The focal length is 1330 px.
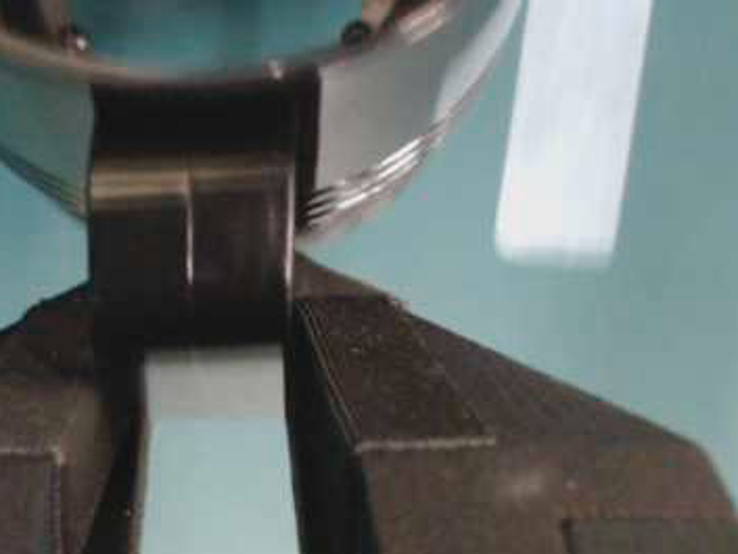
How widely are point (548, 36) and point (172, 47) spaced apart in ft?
0.182

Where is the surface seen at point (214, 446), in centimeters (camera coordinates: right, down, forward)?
(-2.3, 2.6, 20.0)

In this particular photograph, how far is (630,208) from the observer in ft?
0.668

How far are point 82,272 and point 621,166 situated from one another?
3.24 inches

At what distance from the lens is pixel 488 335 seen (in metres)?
0.204

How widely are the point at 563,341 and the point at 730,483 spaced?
34 millimetres

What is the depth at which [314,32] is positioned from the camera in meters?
0.192

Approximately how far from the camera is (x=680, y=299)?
0.206 metres

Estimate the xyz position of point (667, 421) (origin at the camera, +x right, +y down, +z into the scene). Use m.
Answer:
(0.045, 0.022, 0.208)

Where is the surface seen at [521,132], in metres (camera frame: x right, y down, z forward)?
(0.023, -0.021, 0.200)

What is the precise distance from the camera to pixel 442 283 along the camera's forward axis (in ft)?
0.663

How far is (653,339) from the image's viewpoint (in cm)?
20.6

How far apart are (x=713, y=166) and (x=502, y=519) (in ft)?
0.436

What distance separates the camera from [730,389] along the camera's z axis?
0.684ft

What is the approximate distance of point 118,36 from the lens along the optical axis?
0.621 ft

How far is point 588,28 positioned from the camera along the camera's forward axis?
199 mm
